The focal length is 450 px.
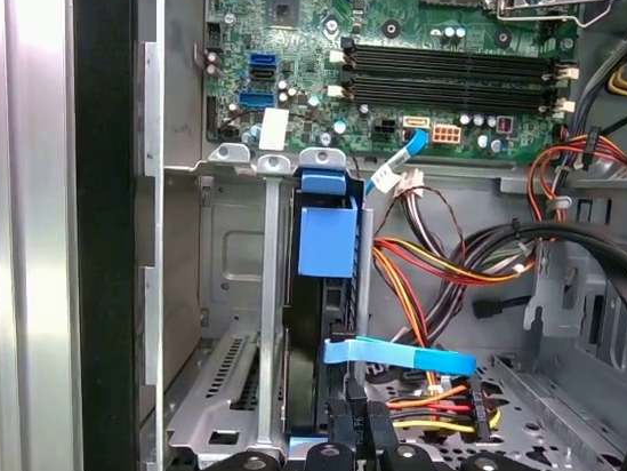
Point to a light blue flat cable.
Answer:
(404, 357)

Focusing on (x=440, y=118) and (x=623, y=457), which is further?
(x=440, y=118)

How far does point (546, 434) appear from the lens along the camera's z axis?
0.23 m

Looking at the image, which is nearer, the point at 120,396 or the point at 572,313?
the point at 120,396

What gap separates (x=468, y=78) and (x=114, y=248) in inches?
9.69

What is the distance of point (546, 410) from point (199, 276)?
0.24 meters

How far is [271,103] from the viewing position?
29.7cm

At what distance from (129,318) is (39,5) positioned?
0.888 ft

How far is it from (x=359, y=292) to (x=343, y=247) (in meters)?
0.02

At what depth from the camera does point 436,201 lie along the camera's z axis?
320mm

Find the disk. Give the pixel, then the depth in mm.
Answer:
(327, 240), 172 mm

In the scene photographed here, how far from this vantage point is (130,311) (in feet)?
0.52

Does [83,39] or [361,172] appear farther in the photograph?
[361,172]

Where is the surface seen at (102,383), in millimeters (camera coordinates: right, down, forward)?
(-75, 52, 160)

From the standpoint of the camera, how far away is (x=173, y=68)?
241 millimetres

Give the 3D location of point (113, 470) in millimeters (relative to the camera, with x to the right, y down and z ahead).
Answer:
(-73, 86, 164)

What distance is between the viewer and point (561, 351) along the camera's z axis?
0.30 meters

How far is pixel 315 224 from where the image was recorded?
0.17 m

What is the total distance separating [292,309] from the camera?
0.586 feet
